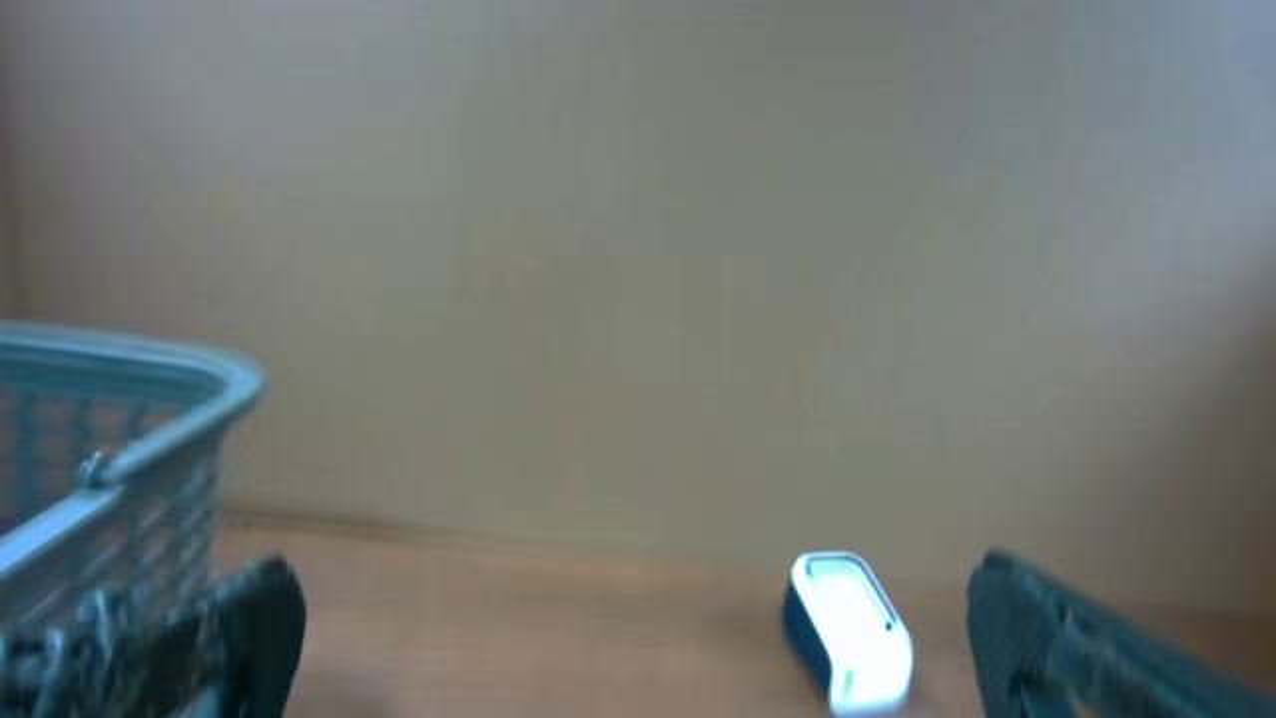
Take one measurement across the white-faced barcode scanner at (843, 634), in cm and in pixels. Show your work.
True size ≈ 9.8 cm
Edge pixels: (802, 659), (891, 606)
Apparent size = √((891 - 802)² + (659 - 606)²) = 104 px
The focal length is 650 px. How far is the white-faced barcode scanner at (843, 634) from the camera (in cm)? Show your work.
Distance = focal length × true size / apparent size = 650 × 9.8 / 104 = 61.3 cm
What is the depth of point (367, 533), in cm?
72.3
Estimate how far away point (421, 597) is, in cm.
63.7
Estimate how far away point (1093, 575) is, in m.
0.818
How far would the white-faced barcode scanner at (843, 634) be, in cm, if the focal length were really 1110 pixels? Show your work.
Distance = focal length × true size / apparent size = 1110 × 9.8 / 104 = 104.6 cm
